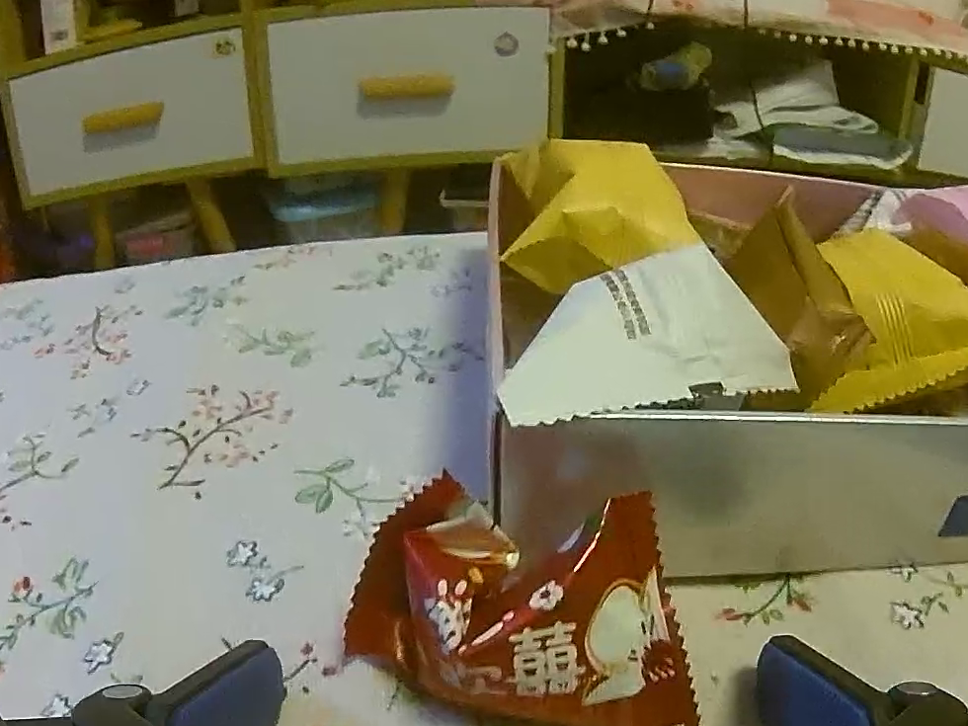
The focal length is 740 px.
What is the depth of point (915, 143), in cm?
90.6
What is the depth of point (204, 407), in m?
0.228
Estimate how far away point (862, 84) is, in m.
0.934
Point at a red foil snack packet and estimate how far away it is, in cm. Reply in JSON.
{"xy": [568, 640], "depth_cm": 12.6}
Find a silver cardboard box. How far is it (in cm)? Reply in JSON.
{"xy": [755, 493], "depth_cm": 15.2}
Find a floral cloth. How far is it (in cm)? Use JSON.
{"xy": [79, 484], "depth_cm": 19.7}
